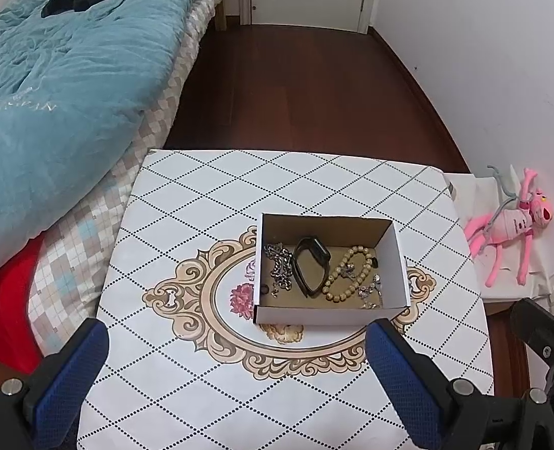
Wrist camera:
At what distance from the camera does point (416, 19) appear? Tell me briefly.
About 127.8 cm.
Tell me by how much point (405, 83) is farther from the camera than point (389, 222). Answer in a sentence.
Point (405, 83) is 118.0 cm farther back.
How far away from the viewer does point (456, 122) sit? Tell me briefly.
Maybe 114.5 cm.
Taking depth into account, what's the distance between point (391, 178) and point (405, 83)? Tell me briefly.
Just about 139.0 cm.
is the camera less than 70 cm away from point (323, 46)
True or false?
false
